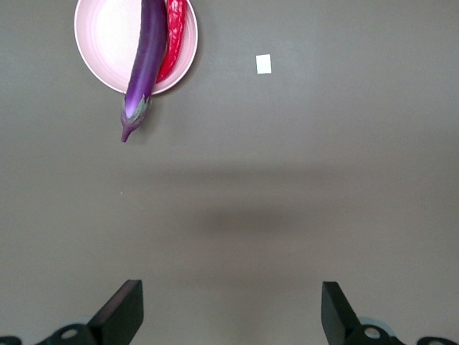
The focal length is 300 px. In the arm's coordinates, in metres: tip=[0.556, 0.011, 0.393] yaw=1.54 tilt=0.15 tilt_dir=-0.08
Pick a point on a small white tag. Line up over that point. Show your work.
Small white tag: pixel (264, 64)
Going straight down, the gripper lands at: (248, 154)
Gap right in the image: about 0.029 m
Gap up in the image: about 0.156 m
Image right, in the arm's axes = (cos(yaw), sin(yaw)) = (cos(1.54), sin(1.54)) = (0.031, 1.000)
Image up, in the arm's axes = (-sin(yaw), cos(yaw)) = (-1.000, 0.031)
Move = gap right * image right + gap up * image up = 0.029 * (0.031, 1.000) + 0.156 * (-1.000, 0.031) = (-0.155, 0.034) m
Target = tip + move = (0.556, 0.011) + (-0.155, 0.034) = (0.401, 0.045) m
Distance to move = sqrt((-0.155)^2 + 0.034^2) = 0.159 m
Lined up before moving (within 0.02 m)? 0.159 >= 0.02, so no
